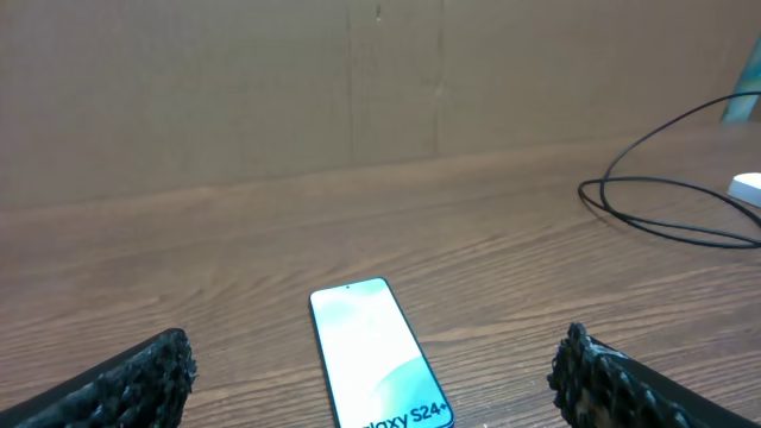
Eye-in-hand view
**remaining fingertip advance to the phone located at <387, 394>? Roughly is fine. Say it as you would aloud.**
four inches

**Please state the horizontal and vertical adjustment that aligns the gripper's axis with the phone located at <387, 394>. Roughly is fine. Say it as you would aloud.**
right by zero inches, down by six inches

